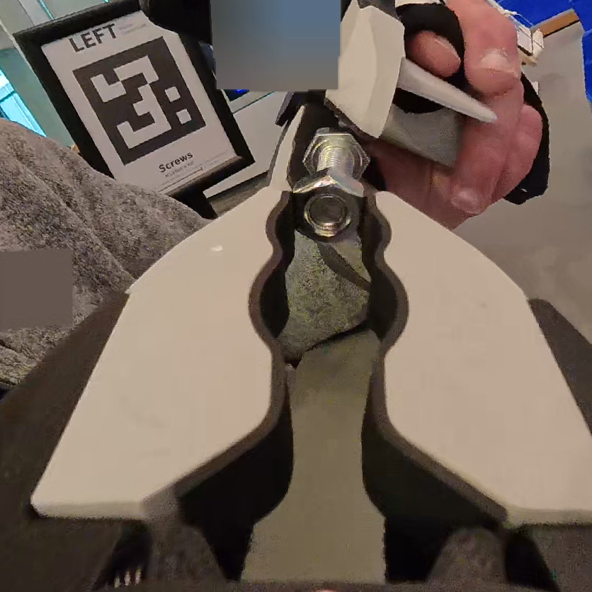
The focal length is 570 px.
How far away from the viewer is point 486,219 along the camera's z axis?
50.8 cm

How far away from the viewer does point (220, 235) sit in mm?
110

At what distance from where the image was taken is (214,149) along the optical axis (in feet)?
3.025

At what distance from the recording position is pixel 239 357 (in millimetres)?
85

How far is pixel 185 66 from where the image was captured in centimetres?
87.8

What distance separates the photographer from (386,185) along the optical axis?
252 mm

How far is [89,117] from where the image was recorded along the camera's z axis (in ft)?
2.698
